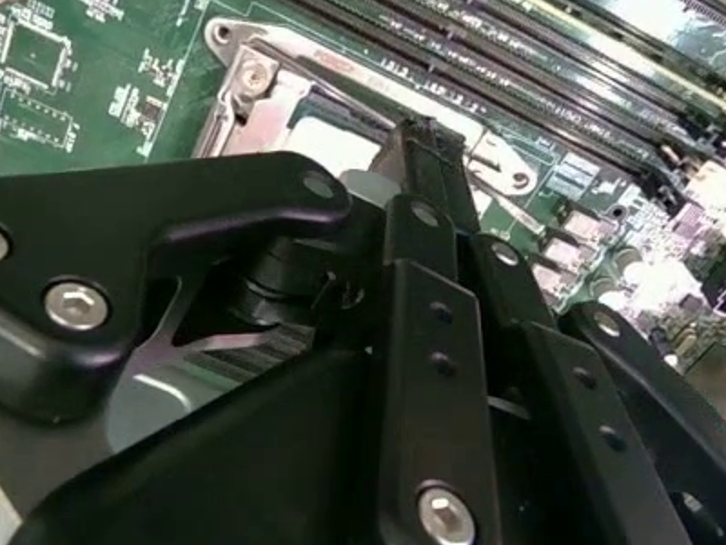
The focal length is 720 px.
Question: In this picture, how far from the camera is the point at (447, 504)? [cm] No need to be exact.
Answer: approximately 7 centimeters

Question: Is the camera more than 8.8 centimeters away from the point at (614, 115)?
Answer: yes

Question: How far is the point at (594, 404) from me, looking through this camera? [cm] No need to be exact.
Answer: approximately 9 centimeters

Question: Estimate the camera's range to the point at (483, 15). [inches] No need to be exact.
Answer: approximately 7 inches

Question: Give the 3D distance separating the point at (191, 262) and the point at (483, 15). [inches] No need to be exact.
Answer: approximately 5 inches

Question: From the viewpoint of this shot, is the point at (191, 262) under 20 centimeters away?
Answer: yes

